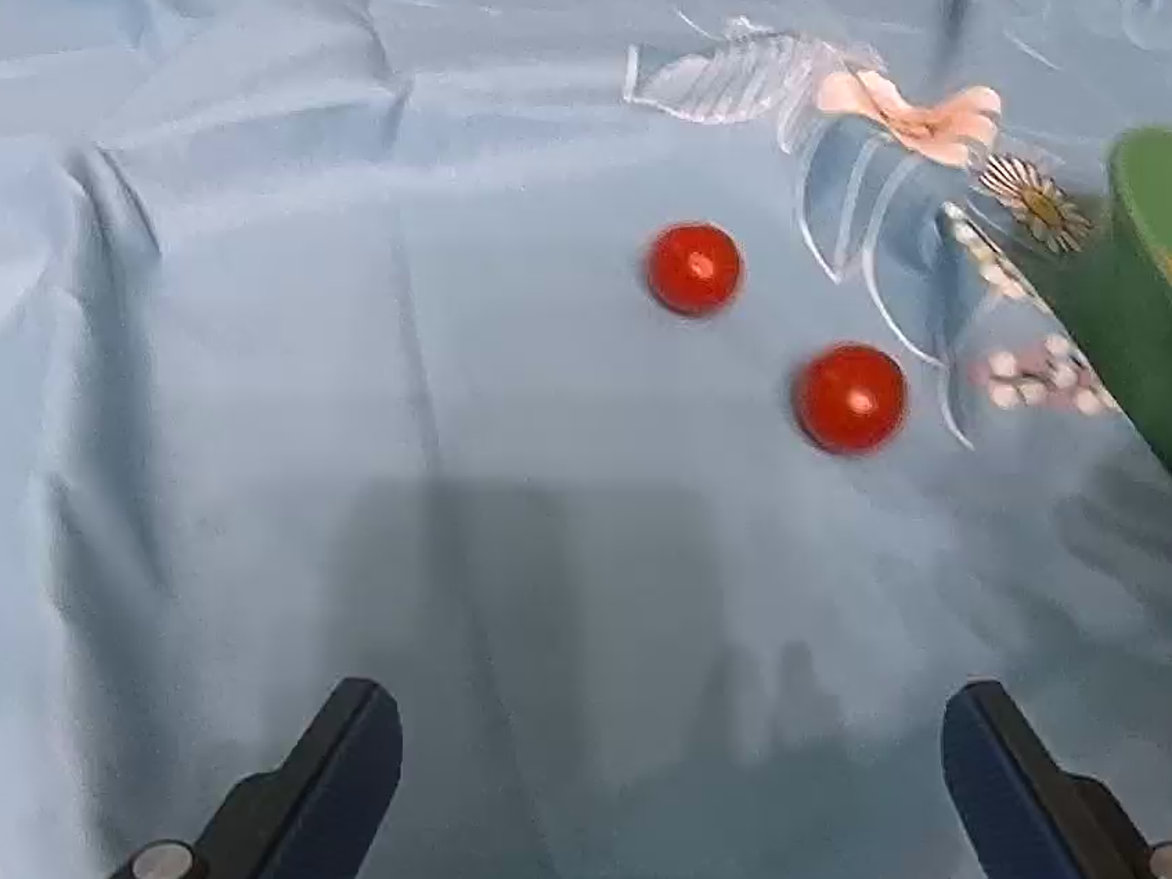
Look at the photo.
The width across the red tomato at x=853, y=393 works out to 3.1 cm.
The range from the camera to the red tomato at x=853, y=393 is 22.5 cm.
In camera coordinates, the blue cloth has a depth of 20.8 cm.
